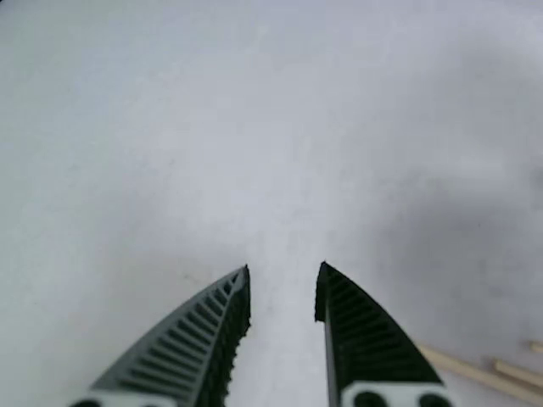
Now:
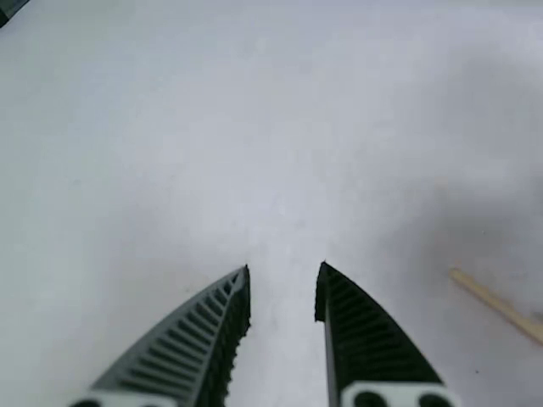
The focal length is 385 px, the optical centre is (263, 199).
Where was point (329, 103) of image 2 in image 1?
[329, 97]
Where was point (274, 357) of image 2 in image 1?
[273, 356]
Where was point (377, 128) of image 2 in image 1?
[378, 124]
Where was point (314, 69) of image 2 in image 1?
[313, 62]
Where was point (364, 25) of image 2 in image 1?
[364, 17]
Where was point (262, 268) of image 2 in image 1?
[260, 263]
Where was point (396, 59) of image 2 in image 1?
[397, 53]
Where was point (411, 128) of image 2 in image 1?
[412, 124]
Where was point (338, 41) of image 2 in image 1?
[337, 33]
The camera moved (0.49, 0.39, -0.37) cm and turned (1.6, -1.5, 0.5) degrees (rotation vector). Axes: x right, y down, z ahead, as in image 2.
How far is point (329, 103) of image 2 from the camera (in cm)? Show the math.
Same point in image 1: (329, 97)
Lens distortion: small
Corrected for the turn = (329, 97) rotated by (-1.6, 1.5, -0.5) degrees = (338, 107)
Parallax in x = 338 - 329 = 9 px, too small to triangulate
Depth by eye ~ 24.8 cm
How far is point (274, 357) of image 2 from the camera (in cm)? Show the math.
Same point in image 1: (273, 356)
Lens distortion: small
Corrected for the turn = (273, 356) rotated by (-1.6, 1.5, -0.5) degrees = (285, 369)
Parallax in y = 369 - 357 = 12 px
Pixels from centre = 369 - 199 = 170 px
Depth = (focal length * move down - pixels from centre * move ahead) / parallax = (385 * 0.39 - 170 * (-0.37)) / 12 = (150.15 - (-62.9)) / 12 = 213.05 / 12 = 17.8 cm
